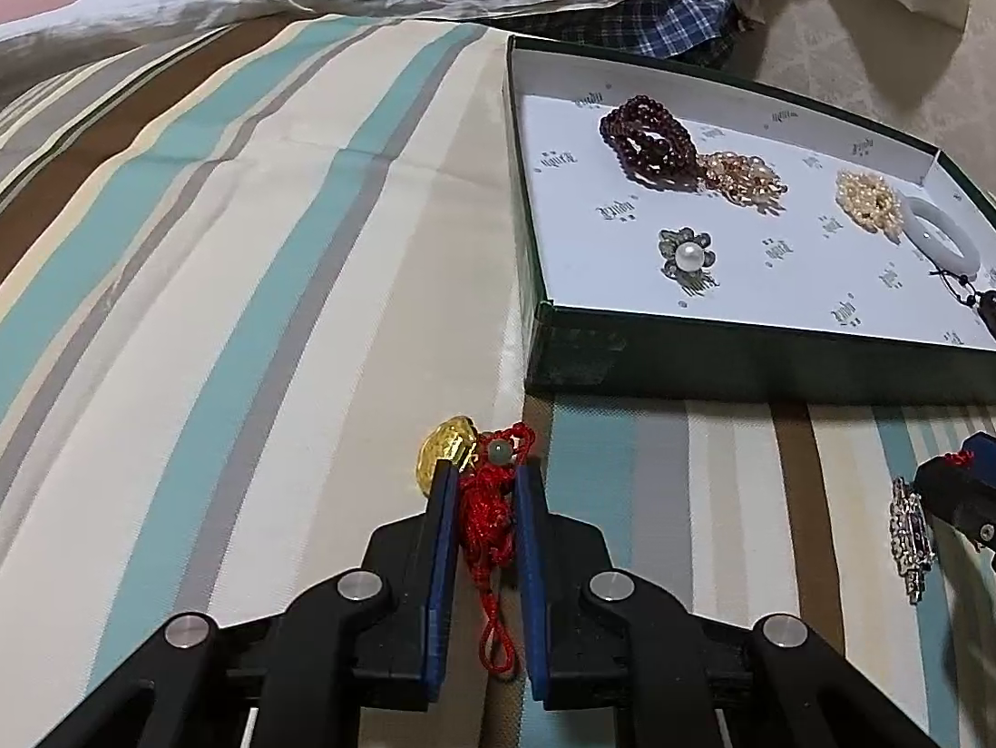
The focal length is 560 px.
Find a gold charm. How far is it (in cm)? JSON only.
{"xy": [450, 441], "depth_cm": 13.4}
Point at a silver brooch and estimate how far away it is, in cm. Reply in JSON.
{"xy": [913, 551], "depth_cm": 13.0}
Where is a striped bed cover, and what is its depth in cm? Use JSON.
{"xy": [148, 355], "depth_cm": 15.2}
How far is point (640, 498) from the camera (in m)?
0.141
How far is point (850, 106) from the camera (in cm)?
77.7
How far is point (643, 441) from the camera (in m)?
0.153
